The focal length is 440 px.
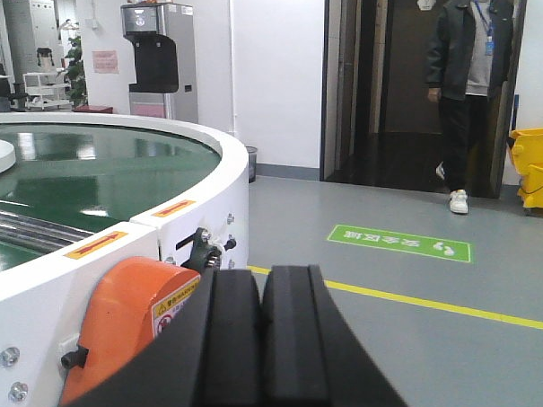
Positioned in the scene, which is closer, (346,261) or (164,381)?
(164,381)

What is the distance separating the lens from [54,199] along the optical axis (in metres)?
0.825

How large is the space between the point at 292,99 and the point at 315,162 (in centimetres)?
55.0

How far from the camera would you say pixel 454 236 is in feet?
8.609

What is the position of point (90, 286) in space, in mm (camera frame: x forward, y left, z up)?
(500, 202, -92)

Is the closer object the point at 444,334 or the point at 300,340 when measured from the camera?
the point at 300,340

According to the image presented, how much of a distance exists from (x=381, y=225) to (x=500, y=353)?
1.233 m

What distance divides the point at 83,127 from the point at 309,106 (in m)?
2.232

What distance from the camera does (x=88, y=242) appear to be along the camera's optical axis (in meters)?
0.544

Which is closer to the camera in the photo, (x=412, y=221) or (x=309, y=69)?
(x=412, y=221)

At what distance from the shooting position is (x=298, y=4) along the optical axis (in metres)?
3.326

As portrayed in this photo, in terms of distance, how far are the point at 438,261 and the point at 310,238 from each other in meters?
0.699

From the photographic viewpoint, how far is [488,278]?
2149mm

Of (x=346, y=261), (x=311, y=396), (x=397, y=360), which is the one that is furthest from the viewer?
(x=346, y=261)

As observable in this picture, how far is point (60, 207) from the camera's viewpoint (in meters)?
0.786

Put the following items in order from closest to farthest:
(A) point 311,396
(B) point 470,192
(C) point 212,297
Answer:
(A) point 311,396 → (C) point 212,297 → (B) point 470,192

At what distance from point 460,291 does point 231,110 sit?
94.54 inches

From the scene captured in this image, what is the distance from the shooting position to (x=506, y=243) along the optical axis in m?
2.518

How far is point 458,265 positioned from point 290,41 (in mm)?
2098

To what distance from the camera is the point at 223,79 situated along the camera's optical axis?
3.692 m

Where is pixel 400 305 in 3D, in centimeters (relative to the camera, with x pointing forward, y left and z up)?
(193.0, -54.9, -43.3)

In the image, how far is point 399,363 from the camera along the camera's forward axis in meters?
1.583

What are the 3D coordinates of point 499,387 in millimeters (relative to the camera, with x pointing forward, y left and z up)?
(1470, -725, -584)
